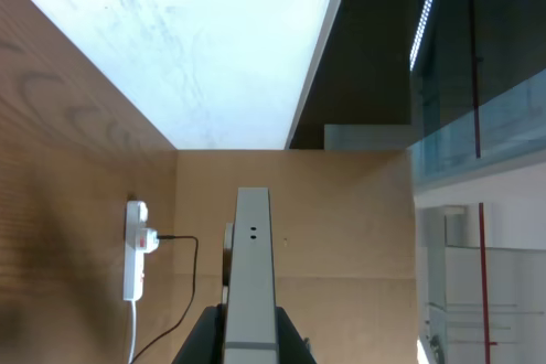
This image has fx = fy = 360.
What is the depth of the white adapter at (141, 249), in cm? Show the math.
Actual size ≈ 20.6 cm
Opposite edges: (140, 297), (142, 202)
Apparent size = √((142 - 140)² + (297 - 202)²) = 95 px
Depth = focal length × actual size / apparent size = 360 × 20.6 / 95 = 78.1 cm
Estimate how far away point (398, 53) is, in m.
0.725
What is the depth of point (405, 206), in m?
1.137
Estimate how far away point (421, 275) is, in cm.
359.4
